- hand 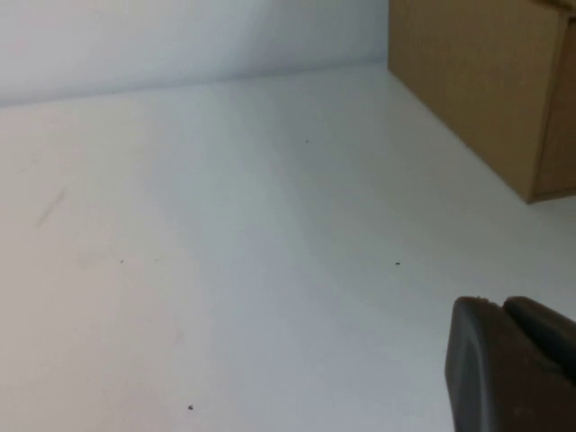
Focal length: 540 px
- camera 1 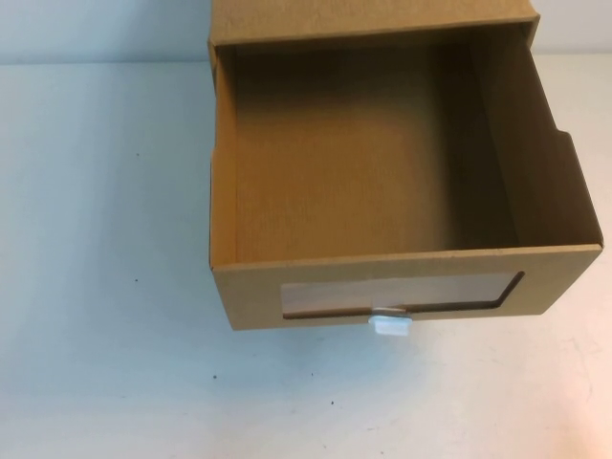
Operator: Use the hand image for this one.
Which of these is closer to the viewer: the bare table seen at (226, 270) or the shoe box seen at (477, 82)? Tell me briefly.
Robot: The bare table is nearer.
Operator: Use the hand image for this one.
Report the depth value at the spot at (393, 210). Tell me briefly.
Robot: About 17 in.
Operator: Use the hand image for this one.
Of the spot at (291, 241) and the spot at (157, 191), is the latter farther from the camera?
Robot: yes
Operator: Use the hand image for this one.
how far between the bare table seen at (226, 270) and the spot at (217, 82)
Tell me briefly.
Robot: Just about 15 in.
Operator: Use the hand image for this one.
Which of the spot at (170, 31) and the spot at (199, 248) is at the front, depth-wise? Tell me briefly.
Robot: The spot at (199, 248), I think.
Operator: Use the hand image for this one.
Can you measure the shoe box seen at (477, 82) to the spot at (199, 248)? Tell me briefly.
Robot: The distance is about 10 in.
